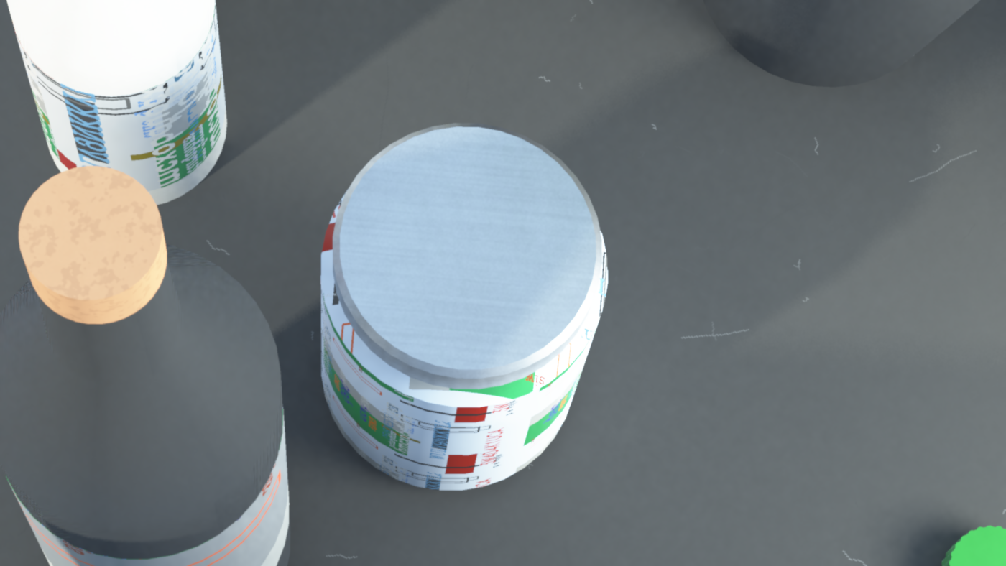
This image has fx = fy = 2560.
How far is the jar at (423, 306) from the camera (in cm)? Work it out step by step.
Actual size ≈ 8.2 cm
Endpoints: (321, 306), (603, 306)
Apparent size = 603 − 321 = 282 px
Distance from the camera = focal length × actual size ÷ apparent size = 2560 × 8.2 ÷ 282 = 74.4 cm
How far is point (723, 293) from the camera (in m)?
0.863
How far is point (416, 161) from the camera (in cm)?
73.4
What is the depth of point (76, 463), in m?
0.619
